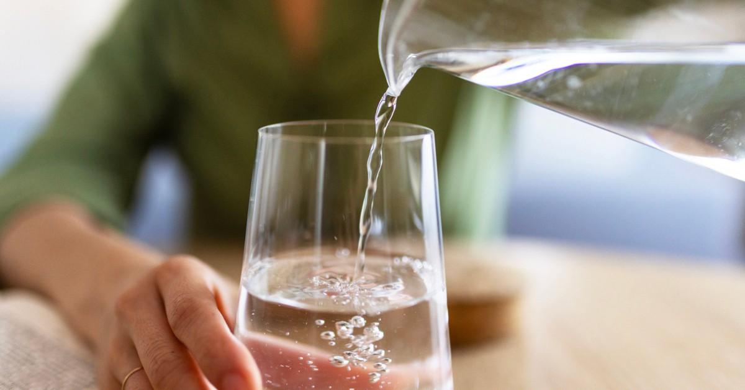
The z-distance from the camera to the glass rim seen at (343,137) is 40.0 cm.
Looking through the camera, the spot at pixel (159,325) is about 38.5 cm away.
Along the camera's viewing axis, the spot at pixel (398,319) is 36.9 cm out.
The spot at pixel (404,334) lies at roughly 37.0 cm from the camera.
